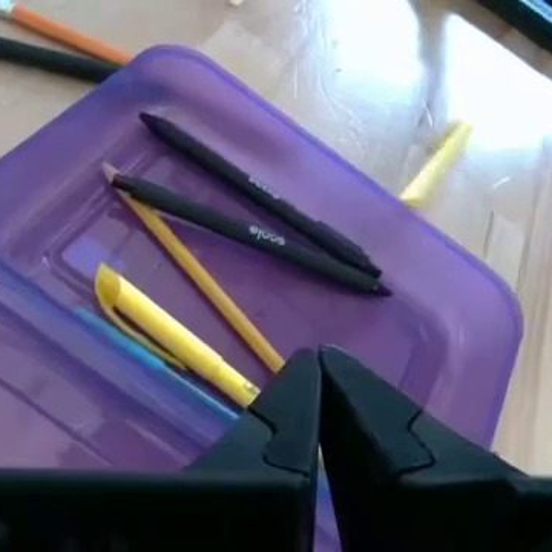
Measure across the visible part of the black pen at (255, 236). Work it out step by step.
Actual span ≈ 15.2 cm
Edge pixels: (107, 176), (388, 290)
Apparent span = √((388 - 107)² + (290 - 176)²) = 303 px
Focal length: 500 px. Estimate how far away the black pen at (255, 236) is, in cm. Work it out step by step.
Depth = focal length × actual span / apparent span = 500 × 15.2 / 303 = 25.1 cm
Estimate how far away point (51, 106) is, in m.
0.243
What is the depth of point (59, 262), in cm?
21.1
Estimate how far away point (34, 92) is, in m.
0.243
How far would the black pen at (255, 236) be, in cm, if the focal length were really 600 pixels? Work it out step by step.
Depth = focal length × actual span / apparent span = 600 × 15.2 / 303 = 30.1 cm
